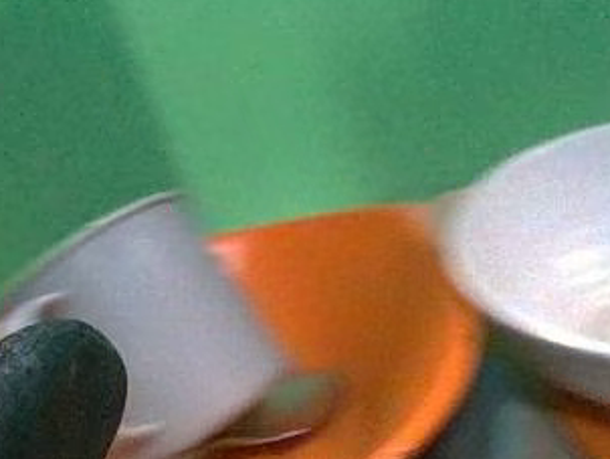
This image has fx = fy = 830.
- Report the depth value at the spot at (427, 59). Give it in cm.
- That's 44.4 cm.
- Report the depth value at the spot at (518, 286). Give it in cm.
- That's 29.2 cm.
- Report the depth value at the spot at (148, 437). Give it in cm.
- That's 26.7 cm.
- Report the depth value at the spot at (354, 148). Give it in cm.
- That's 45.9 cm.
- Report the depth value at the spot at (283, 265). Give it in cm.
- That's 36.0 cm.
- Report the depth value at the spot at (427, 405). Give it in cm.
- That's 23.9 cm.
